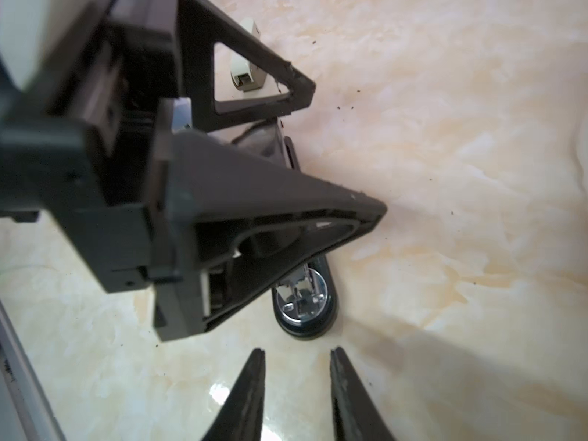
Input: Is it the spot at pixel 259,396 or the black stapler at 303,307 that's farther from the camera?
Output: The black stapler at 303,307 is deeper.
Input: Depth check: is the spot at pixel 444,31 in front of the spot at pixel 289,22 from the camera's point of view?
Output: yes
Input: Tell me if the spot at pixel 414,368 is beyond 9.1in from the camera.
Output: no
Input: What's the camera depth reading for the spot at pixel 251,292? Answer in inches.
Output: Estimated at 3.4in.
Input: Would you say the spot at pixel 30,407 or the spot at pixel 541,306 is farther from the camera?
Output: I'd go with the spot at pixel 30,407.
